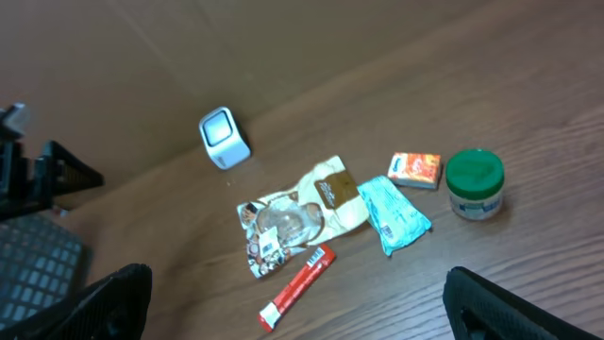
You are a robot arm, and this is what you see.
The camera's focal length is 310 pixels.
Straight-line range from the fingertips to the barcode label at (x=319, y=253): 42.0 centimeters.
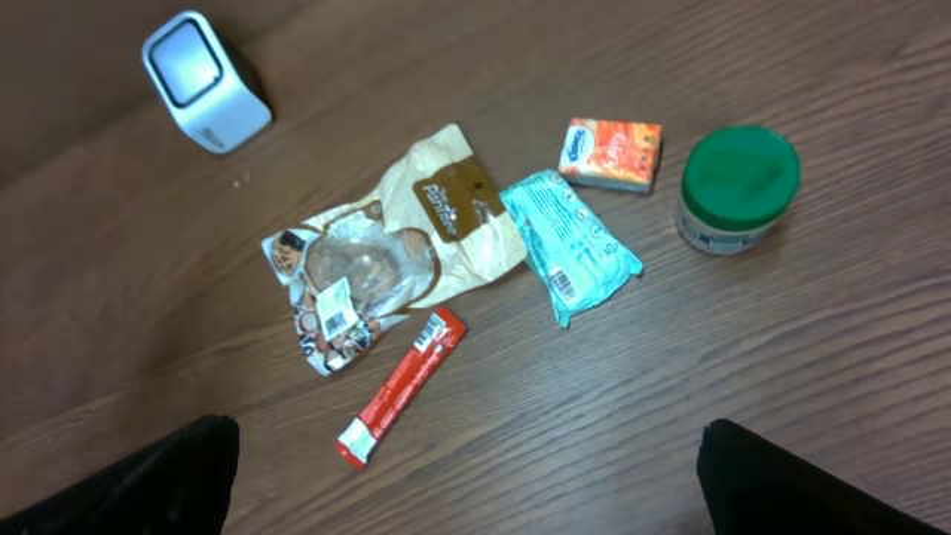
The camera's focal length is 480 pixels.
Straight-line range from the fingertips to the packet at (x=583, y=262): 30.2 centimeters.
